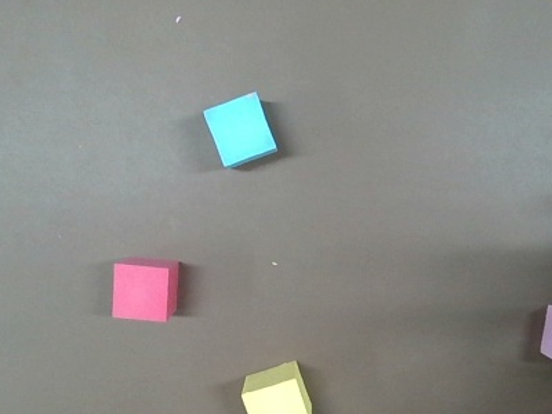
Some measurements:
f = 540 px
What distance separates pixel [95, 384] from pixel [133, 377]? Use millimetres. Digits only.
46
Compute the norm of the vector from pixel [344, 11] to pixel [175, 211]. Use millimetres. Digits only.
294
What distance is pixel [152, 250] from the camera at? Use millimetres. Digits only.
625
Find the depth of pixel [133, 377]. Use millimetres. Digits only.
630
Not the pixel distance, the real one: how far is pixel [543, 271] from pixel [353, 345]? Use millimetres. Digits only.
241
